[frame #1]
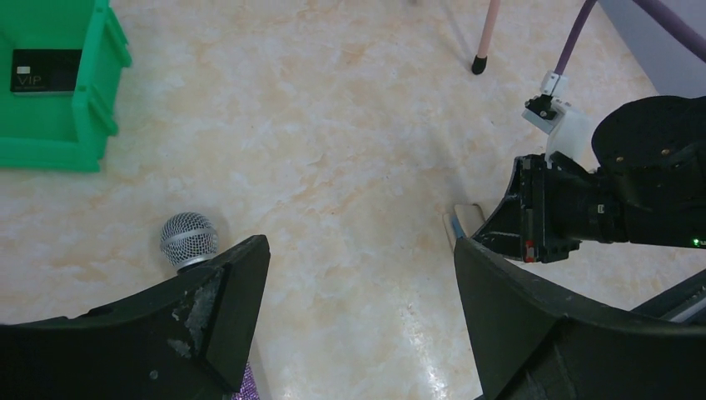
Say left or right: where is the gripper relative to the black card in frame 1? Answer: right
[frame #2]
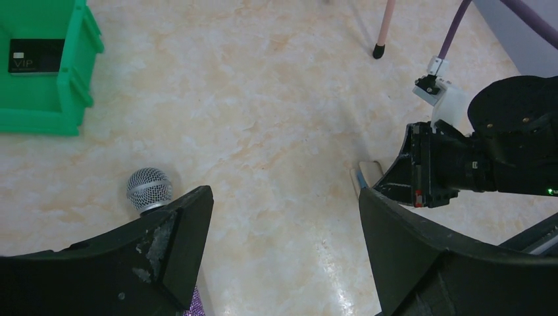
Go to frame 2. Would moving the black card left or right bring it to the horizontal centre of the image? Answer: right
